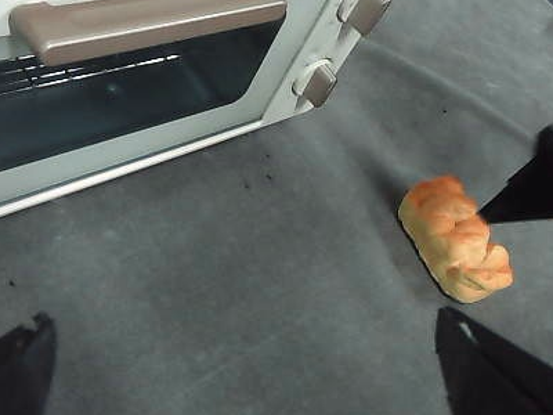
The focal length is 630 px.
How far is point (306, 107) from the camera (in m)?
0.527
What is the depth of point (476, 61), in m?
0.742
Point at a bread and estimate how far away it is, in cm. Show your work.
Location: (456, 238)
Edge pixels: (416, 184), (490, 295)
Size in pixels = √((490 - 416)² + (295 - 184)²) = 133 px
Real size ≈ 10.6 cm
Depth = focal length × real size / size in pixels = 630 × 10.6 / 133 = 50.2 cm
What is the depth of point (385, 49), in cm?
68.6
